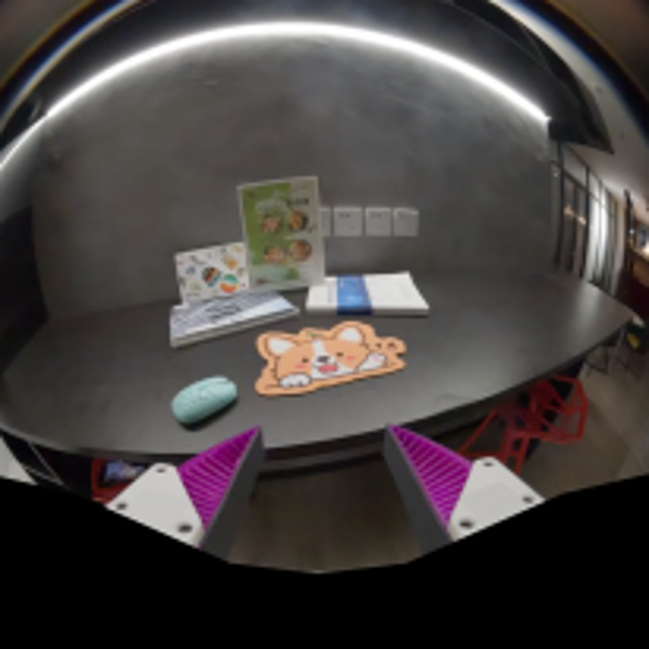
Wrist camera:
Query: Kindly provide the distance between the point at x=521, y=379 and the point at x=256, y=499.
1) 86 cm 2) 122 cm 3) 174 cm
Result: 2
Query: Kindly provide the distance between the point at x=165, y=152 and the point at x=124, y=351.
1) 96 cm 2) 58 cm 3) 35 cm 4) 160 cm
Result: 2
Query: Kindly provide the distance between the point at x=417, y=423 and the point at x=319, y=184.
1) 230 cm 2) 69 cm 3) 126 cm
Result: 2
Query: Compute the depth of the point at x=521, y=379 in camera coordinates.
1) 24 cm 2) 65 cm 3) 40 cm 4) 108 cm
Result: 3
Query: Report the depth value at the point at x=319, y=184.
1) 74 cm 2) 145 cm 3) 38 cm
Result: 1
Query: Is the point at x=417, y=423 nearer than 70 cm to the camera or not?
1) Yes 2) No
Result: 1
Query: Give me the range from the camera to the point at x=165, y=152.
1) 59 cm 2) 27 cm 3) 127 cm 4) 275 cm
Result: 1
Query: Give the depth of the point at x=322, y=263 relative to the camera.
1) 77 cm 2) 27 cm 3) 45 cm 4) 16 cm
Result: 1
